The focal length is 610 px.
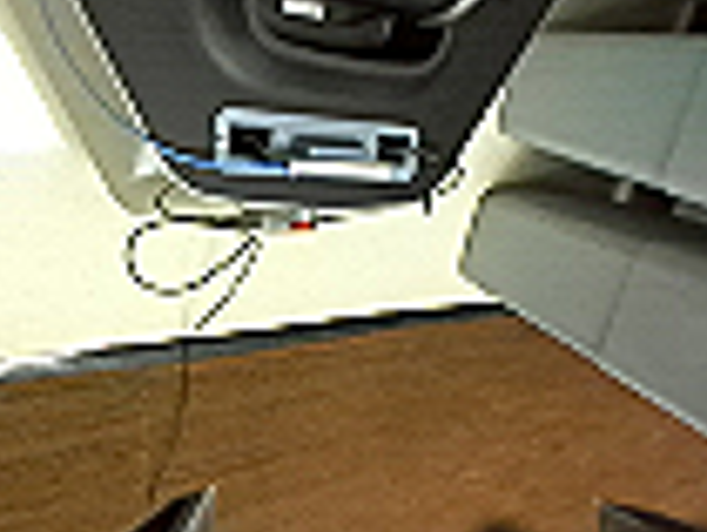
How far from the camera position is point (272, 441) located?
1.156m

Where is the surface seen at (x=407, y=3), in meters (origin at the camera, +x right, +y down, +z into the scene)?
(0.043, -0.216, 0.505)

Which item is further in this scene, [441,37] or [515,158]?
[515,158]

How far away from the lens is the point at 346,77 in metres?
0.542

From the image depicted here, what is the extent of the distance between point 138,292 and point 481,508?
1212mm

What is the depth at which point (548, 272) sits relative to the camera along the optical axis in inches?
43.66

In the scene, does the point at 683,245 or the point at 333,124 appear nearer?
the point at 333,124

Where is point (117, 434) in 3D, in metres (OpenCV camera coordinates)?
(-0.378, 0.271, 0.953)

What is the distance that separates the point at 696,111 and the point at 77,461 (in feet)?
3.446

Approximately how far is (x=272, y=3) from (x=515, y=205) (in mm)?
752

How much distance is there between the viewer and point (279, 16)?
54.7 centimetres

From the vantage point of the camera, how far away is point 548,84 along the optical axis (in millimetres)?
1085

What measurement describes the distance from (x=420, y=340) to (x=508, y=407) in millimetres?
433

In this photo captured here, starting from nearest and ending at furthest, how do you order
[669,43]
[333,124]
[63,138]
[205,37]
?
1. [205,37]
2. [333,124]
3. [63,138]
4. [669,43]

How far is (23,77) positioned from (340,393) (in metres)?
0.790

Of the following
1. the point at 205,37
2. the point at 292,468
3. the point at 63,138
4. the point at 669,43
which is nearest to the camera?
the point at 205,37

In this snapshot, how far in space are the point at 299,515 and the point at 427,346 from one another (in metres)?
0.444

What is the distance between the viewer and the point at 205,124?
487mm

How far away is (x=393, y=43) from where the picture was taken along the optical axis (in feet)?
1.995

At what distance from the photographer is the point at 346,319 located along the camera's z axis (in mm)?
1164

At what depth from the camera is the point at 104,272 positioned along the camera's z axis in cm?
86.0

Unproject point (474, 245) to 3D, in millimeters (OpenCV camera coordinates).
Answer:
(240, -41, 1251)

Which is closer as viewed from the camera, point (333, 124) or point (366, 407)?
point (333, 124)
